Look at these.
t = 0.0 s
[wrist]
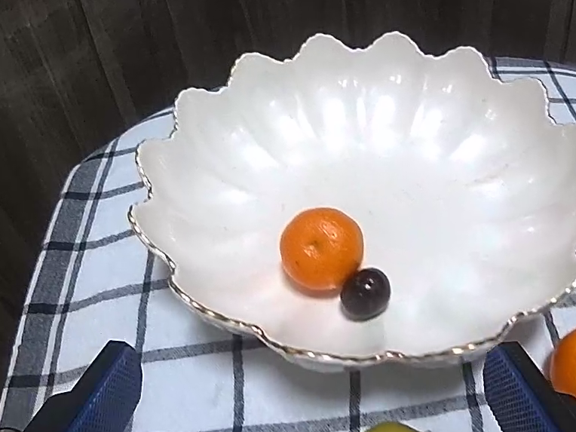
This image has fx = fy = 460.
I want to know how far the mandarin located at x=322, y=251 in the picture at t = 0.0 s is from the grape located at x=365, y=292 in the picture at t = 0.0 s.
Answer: 3.2 centimetres.
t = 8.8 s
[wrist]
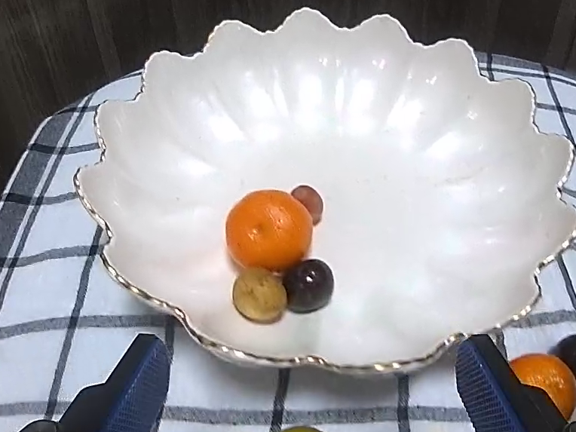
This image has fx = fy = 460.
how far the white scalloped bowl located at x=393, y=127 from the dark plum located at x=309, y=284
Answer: 16.3 centimetres.
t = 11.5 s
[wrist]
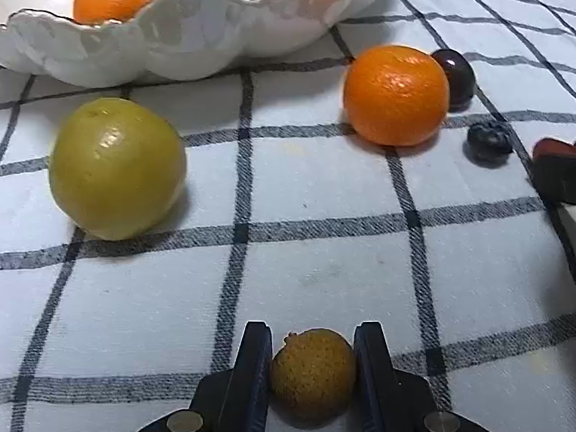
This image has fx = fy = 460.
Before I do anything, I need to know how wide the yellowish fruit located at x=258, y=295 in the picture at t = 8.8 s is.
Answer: 2.7 centimetres.
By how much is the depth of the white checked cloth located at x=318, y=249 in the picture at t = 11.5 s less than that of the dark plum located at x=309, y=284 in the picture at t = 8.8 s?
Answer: 7.4 centimetres.
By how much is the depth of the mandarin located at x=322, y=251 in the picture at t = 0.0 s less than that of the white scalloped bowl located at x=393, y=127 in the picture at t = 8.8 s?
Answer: 9.5 centimetres.
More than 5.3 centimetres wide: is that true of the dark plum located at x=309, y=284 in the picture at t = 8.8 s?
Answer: No.
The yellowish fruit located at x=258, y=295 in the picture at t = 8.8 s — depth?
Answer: 21.6 centimetres.
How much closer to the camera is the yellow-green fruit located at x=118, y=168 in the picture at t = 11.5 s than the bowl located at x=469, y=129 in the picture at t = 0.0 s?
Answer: 20.8 centimetres.
